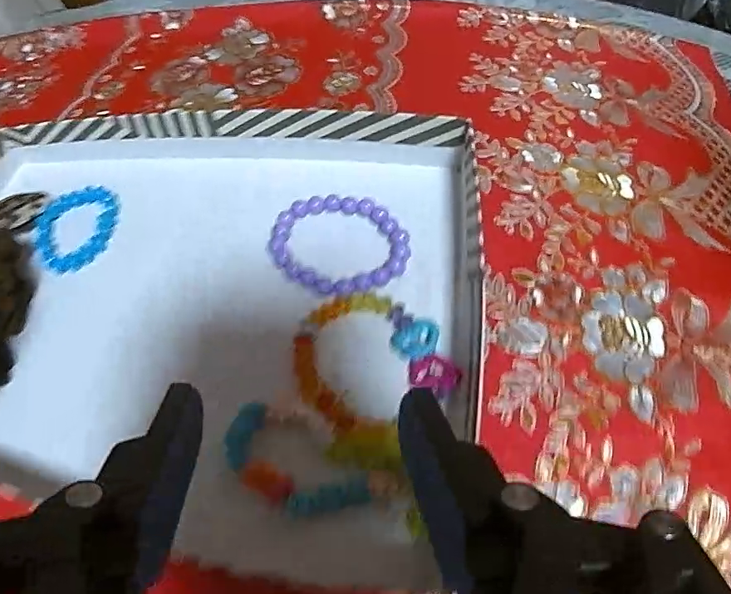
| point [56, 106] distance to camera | 0.363 metres |
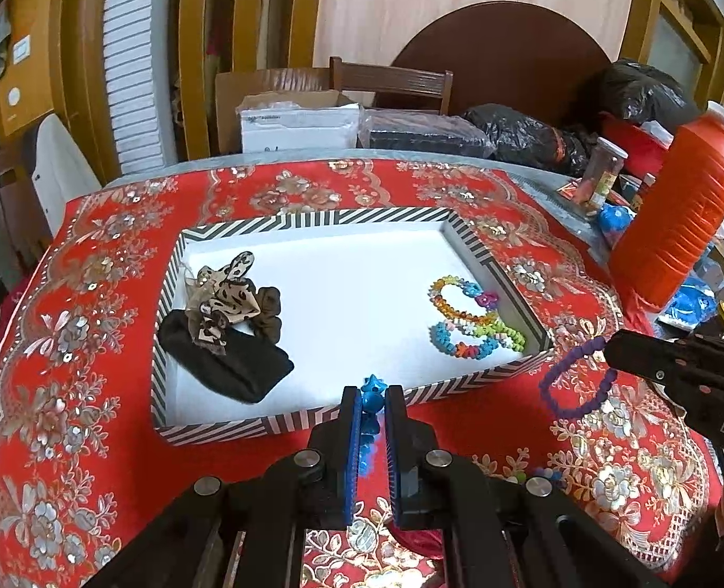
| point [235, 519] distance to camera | 0.060 metres |
